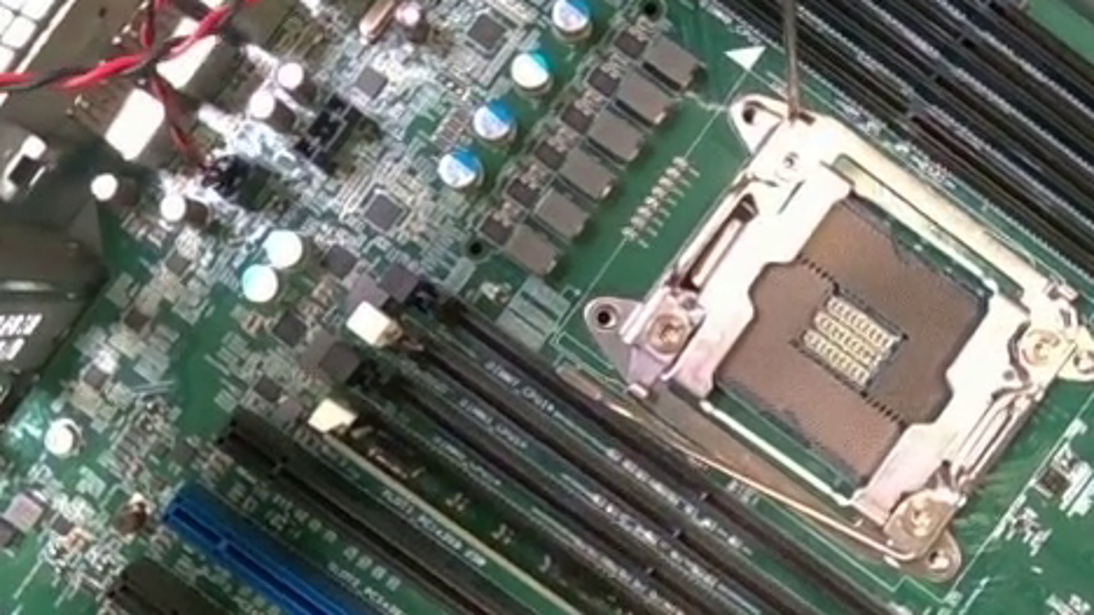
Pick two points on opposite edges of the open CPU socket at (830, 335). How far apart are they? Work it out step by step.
Actual size: about 8.4 cm
Opposite edges: (695, 237), (997, 457)
Size in pixels = sqrt((997 - 695)^2 + (457 - 237)^2) = 374 px
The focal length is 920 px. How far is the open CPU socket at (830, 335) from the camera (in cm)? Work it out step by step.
Depth = focal length * actual size / size in pixels = 920 * 8.4 / 374 = 20.7 cm
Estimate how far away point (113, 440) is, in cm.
20.7
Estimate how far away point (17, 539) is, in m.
0.206
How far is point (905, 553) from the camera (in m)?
0.206
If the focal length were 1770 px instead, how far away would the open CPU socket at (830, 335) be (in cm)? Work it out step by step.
Depth = focal length * actual size / size in pixels = 1770 * 8.4 / 374 = 39.8 cm
